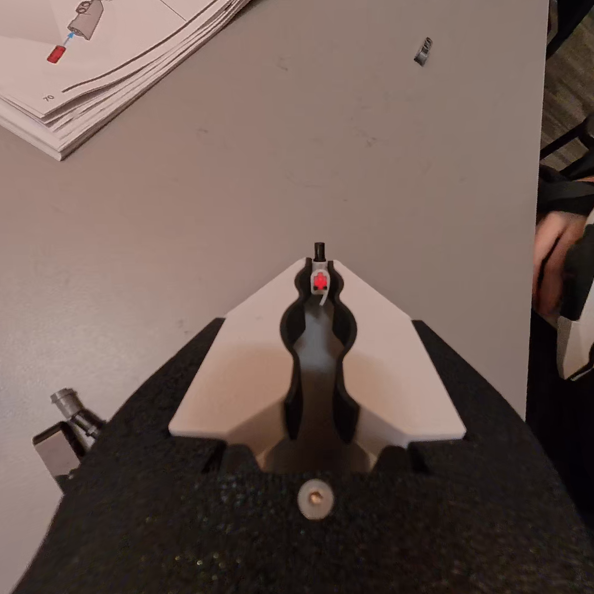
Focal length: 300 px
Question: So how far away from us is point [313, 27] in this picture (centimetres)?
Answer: 20.4

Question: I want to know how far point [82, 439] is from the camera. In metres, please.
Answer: 0.112

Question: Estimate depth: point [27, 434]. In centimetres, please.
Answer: 10.9

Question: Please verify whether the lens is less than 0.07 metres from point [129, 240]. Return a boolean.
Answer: false

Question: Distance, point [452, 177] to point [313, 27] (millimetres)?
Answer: 142

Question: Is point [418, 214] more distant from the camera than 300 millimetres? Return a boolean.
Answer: false

